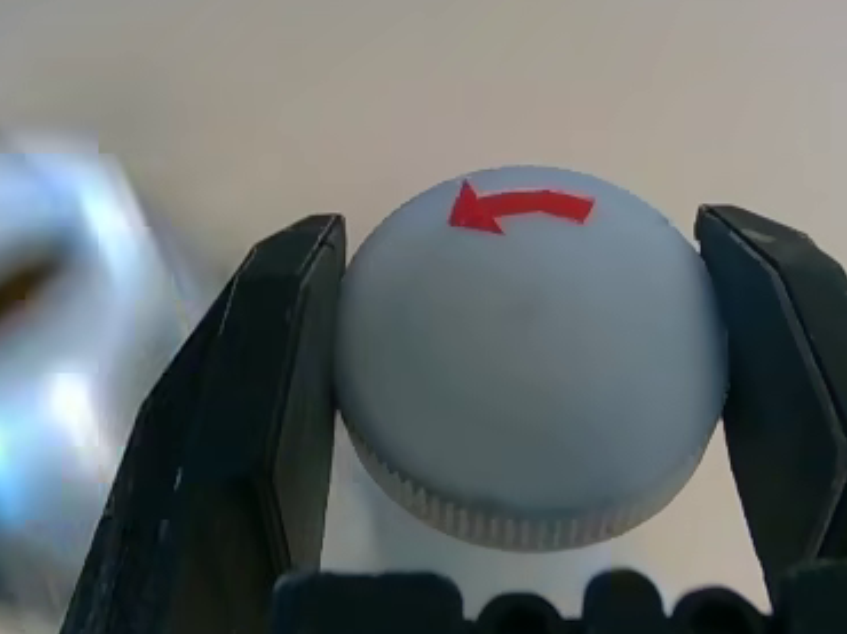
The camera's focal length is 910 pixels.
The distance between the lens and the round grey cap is 10.6 centimetres.
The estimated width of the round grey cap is 4.8 centimetres.
